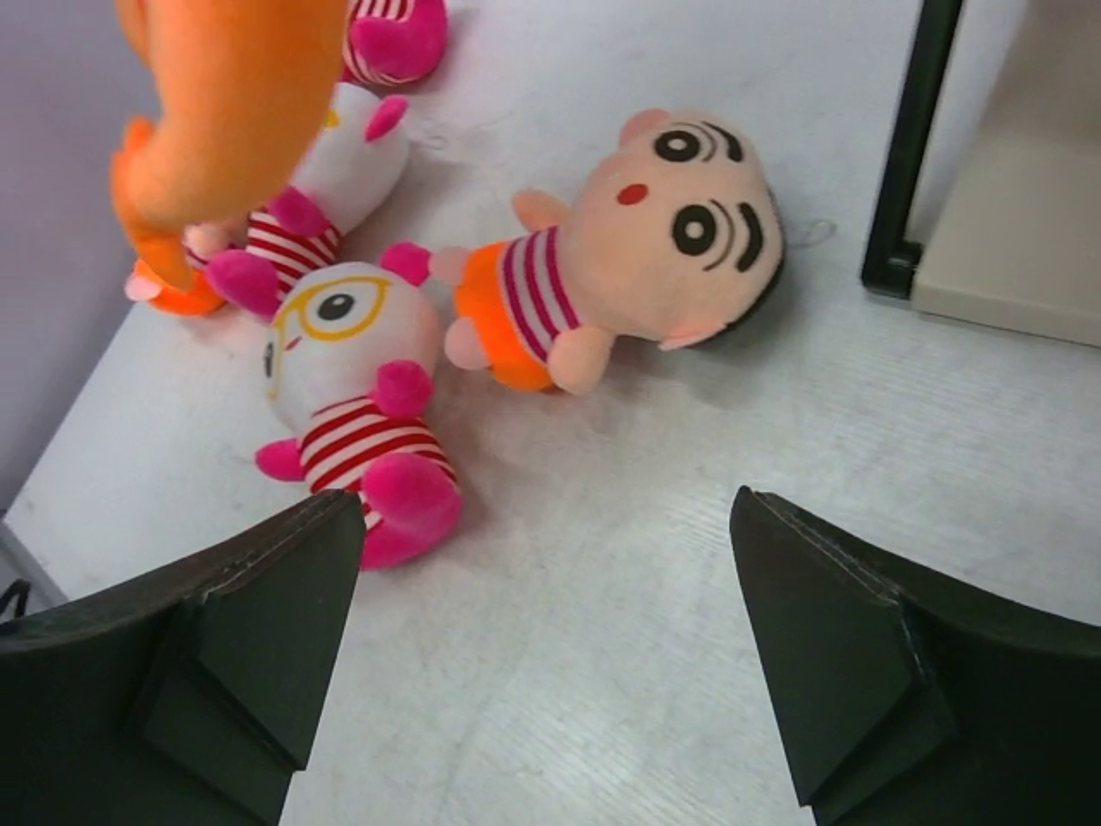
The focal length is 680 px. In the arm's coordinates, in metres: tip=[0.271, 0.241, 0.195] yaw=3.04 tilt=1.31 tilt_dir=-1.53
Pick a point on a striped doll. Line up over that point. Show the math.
Striped doll: pixel (353, 339)
Where the gripper would land: (742, 604)
Error right in the image ≈ -0.178 m
Error up in the image ≈ 0.141 m
Image right, in the arm's axes = (cos(yaw), sin(yaw)) = (cos(3.04), sin(3.04)) = (-0.995, 0.101)
Image up, in the arm's axes = (-sin(yaw), cos(yaw)) = (-0.101, -0.995)
Move = error right * image right + error up * image up = -0.178 * (-0.995, 0.101) + 0.141 * (-0.101, -0.995) = (0.163, -0.158) m
Target = tip + move = (0.271, 0.241) + (0.163, -0.158) = (0.434, 0.083) m
Distance to move = sqrt(0.163^2 + (-0.158)^2) = 0.227 m
Lined up before moving (within 0.02 m)? 0.227 >= 0.02, so no
